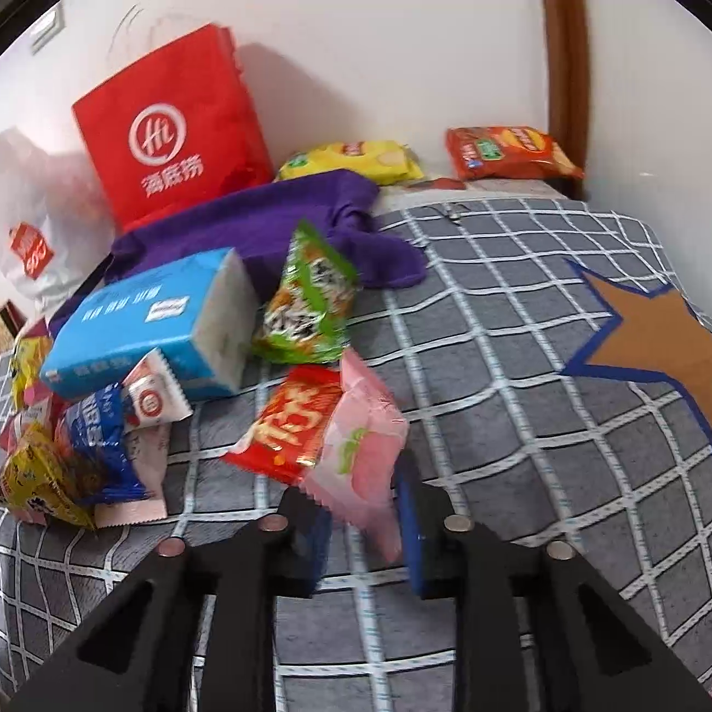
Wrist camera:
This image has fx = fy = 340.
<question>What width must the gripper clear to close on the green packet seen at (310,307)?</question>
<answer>About 42mm.</answer>
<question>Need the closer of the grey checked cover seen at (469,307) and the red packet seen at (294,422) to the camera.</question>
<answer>The red packet.</answer>
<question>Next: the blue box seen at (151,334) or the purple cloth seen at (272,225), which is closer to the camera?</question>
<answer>The blue box.</answer>
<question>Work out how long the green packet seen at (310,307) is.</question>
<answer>About 72mm.</answer>
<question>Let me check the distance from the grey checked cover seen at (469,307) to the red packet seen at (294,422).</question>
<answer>About 128mm.</answer>
